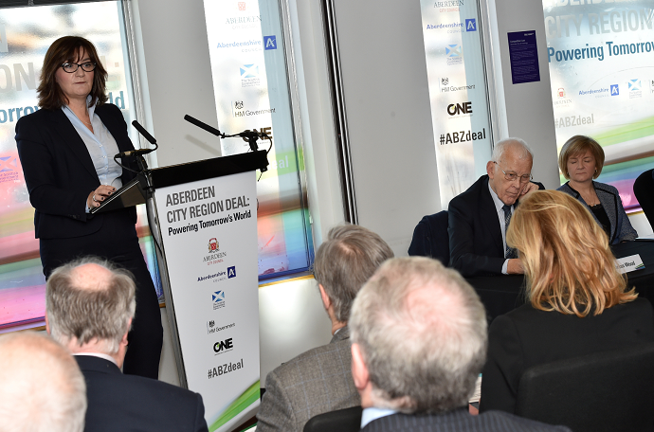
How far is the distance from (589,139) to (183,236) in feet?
9.32

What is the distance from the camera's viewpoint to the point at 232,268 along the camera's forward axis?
2.99m

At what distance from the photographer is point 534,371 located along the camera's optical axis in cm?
145

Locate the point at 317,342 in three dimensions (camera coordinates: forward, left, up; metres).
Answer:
(4.75, 0.07, -0.97)

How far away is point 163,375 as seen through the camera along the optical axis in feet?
14.1

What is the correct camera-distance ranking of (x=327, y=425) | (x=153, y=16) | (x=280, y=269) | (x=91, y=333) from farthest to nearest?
(x=280, y=269) → (x=153, y=16) → (x=91, y=333) → (x=327, y=425)

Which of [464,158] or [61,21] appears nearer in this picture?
[61,21]

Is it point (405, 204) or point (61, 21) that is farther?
point (405, 204)

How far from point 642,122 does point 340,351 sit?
19.5 ft

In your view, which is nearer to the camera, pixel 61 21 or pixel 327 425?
pixel 327 425

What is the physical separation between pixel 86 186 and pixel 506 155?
87.5 inches

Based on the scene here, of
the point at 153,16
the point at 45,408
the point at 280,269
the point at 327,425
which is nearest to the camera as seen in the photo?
the point at 45,408

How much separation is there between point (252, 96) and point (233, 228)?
217 centimetres

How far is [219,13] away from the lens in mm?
4766

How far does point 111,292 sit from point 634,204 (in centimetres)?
603

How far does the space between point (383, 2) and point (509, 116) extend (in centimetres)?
152

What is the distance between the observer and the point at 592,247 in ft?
5.98

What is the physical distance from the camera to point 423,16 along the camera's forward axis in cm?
541

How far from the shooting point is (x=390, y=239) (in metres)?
5.09

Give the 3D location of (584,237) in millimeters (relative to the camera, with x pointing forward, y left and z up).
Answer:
(1835, -765, -63)

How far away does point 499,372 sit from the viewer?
1.66m

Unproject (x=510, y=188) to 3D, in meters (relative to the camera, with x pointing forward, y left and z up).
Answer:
(3.44, -1.02, 0.16)

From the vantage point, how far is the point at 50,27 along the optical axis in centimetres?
433
